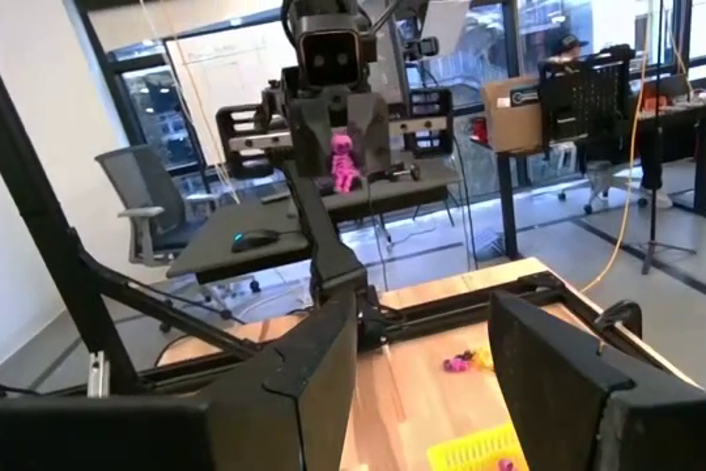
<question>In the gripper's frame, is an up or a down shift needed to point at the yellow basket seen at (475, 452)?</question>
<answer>down</answer>
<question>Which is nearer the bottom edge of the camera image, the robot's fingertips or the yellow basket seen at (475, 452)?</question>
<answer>The yellow basket seen at (475, 452)</answer>
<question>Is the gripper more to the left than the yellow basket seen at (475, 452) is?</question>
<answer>Yes</answer>
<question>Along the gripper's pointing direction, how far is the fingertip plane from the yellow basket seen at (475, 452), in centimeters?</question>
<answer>22.7</answer>
